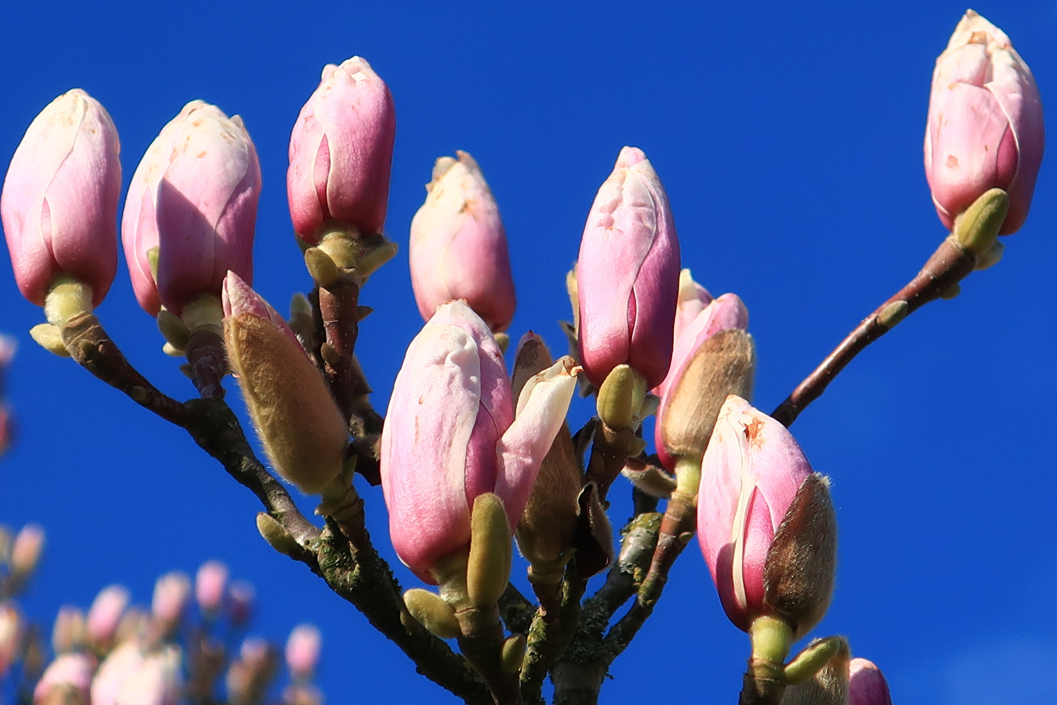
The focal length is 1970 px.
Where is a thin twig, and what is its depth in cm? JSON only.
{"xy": [883, 322], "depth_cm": 48.5}
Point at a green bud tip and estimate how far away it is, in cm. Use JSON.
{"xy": [489, 552], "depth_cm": 35.7}
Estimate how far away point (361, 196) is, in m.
0.440
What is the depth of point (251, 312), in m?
0.382
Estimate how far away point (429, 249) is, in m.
0.480
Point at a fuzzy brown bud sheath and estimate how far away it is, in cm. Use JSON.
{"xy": [551, 480], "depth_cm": 38.8}
